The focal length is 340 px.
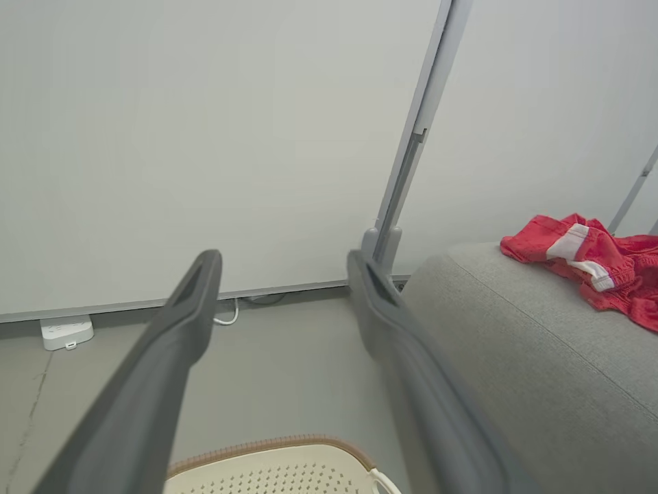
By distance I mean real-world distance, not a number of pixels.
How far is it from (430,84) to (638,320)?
1.896 ft

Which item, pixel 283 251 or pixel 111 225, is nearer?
pixel 111 225

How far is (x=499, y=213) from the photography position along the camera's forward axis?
1.110 meters

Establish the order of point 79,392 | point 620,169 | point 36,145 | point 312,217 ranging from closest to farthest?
point 36,145 < point 79,392 < point 312,217 < point 620,169

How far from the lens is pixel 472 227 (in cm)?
108.7

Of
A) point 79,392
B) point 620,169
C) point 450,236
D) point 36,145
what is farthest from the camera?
point 620,169

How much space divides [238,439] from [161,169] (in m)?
0.510

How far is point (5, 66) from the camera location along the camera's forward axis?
0.416 m

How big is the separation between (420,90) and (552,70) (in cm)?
41.6

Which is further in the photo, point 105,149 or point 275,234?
point 275,234

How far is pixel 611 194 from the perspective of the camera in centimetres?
135.7

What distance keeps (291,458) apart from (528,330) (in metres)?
0.363

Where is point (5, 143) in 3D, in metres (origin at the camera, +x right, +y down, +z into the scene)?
(-0.513, -0.164, 0.460)

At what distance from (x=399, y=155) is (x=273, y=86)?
0.355 metres

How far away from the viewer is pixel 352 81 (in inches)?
26.46

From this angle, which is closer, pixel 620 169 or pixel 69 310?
pixel 69 310

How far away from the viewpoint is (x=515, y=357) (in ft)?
1.553

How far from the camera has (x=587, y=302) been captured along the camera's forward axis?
19.49 inches

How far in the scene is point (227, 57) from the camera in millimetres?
549

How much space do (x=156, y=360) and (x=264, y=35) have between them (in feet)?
2.086

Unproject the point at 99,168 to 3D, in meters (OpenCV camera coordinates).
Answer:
(-0.405, -0.139, 0.541)

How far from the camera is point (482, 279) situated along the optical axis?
1.824ft

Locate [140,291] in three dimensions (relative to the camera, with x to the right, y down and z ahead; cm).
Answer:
(-41.2, 9.8, 69.4)
